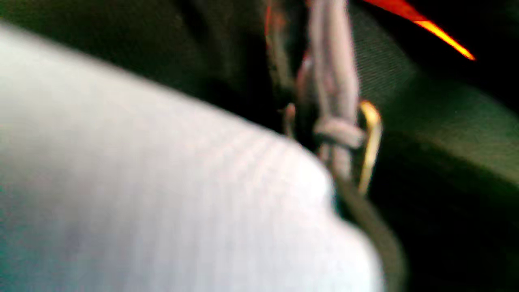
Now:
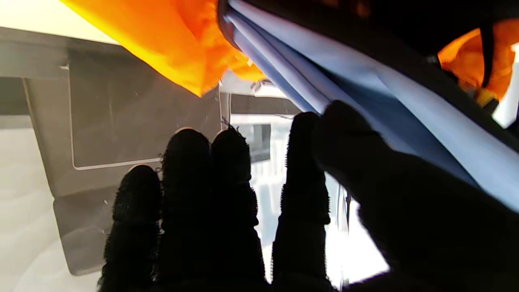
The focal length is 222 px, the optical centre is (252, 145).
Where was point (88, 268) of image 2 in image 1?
out of view
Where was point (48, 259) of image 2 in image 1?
out of view
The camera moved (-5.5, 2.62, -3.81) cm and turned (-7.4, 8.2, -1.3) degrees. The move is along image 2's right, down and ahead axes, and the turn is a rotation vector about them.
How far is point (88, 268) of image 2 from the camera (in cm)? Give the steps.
Match in image 1: out of view, so can't triangulate
Depth by eye ~ 42.4 cm
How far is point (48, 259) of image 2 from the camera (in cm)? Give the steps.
Match in image 1: out of view, so can't triangulate
Depth by eye ~ 38.9 cm
